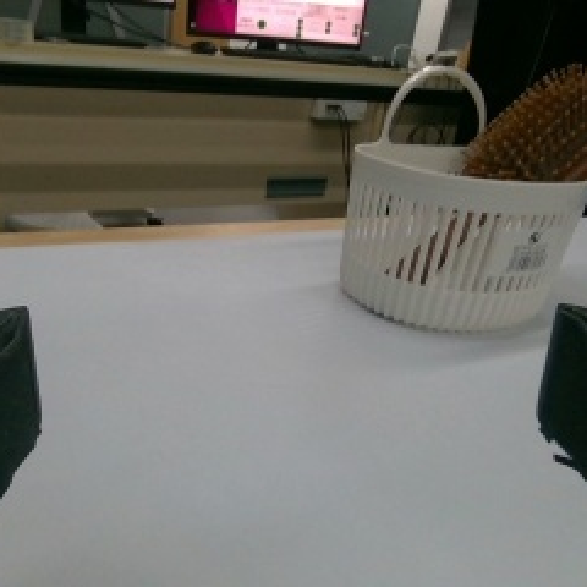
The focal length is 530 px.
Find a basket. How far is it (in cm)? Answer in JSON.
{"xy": [456, 245], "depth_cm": 31.4}
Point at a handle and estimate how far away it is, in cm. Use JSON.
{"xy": [436, 69], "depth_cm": 37.1}
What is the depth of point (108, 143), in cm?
141.8
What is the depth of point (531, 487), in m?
0.223
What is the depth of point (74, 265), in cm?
40.0
